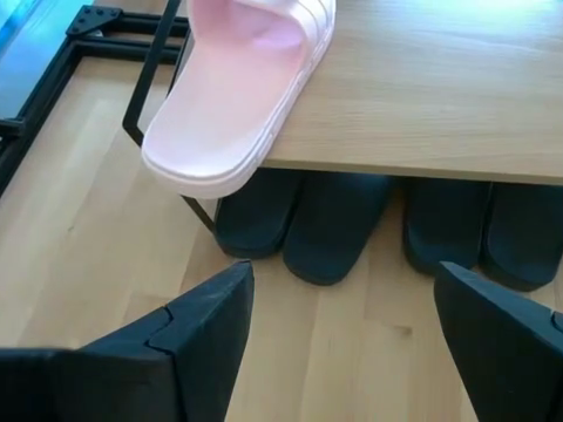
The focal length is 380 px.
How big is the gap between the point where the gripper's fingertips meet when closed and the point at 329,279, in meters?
0.255

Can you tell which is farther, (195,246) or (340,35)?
(195,246)

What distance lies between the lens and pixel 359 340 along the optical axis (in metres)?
0.355

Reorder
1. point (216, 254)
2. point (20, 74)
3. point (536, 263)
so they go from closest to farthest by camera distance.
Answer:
point (536, 263) < point (216, 254) < point (20, 74)

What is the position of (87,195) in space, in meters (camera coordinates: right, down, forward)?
(-0.224, -0.018, 0.457)

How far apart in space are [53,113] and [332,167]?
1.391 ft

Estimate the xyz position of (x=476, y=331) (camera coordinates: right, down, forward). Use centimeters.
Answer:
(4.4, 2.7, 8.1)

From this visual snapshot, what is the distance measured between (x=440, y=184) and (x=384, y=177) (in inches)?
2.33

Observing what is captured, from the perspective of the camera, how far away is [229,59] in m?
0.327

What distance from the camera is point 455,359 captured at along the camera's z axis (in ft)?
0.296

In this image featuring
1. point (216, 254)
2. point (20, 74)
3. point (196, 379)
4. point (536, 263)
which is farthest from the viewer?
point (20, 74)

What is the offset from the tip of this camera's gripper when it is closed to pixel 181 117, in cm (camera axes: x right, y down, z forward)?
(-9.6, -9.2, 19.2)

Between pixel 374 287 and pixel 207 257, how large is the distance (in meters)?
0.177

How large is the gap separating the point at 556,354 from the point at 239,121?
26.2 cm

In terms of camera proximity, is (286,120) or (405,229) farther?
(405,229)

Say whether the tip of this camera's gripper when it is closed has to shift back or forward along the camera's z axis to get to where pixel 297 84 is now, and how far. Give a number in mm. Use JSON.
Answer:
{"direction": "forward", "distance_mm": 197}

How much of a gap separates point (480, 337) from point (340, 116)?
240 mm

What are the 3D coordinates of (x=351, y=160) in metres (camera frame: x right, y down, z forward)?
(0.052, -0.038, 0.277)

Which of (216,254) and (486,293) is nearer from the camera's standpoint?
(486,293)

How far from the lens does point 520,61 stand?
30.4 centimetres

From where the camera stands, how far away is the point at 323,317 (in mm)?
368

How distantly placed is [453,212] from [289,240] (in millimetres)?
168

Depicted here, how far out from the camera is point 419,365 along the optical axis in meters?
0.339

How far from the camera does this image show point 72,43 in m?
0.551

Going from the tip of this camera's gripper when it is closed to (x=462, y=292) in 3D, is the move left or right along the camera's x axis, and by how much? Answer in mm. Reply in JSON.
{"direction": "right", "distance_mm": 24}

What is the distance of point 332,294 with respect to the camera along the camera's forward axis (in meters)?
0.376

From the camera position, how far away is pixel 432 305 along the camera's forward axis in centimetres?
36.2
